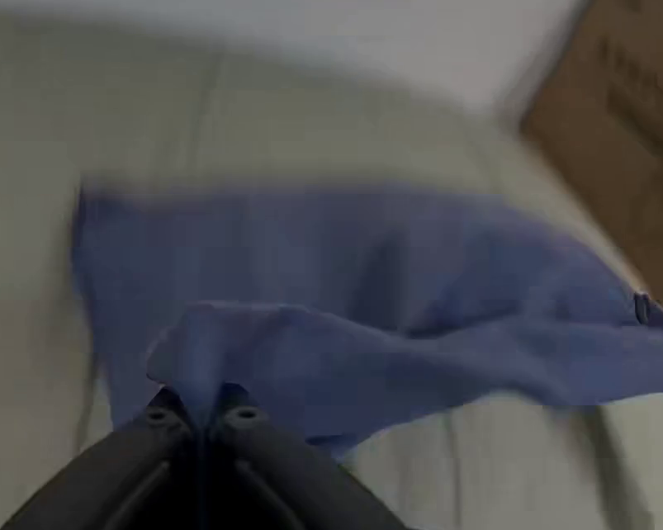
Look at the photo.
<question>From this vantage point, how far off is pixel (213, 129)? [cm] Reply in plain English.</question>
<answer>Pixel (213, 129) lies at roughly 48.1 cm from the camera.</answer>
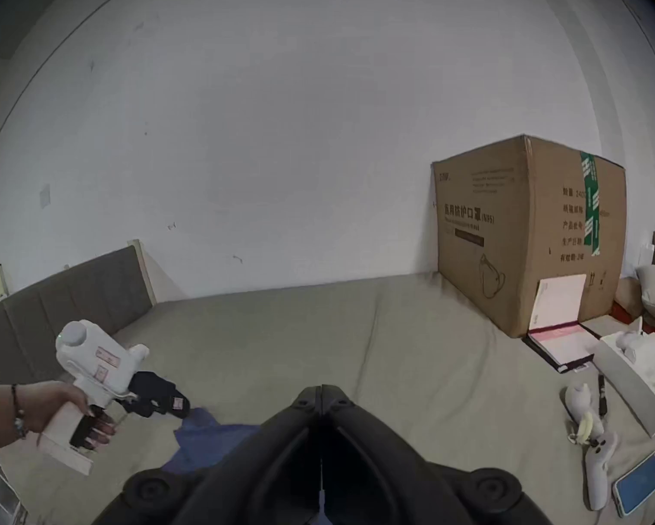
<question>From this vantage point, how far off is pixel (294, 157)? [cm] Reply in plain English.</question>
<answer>Pixel (294, 157) lies at roughly 98.8 cm from the camera.</answer>
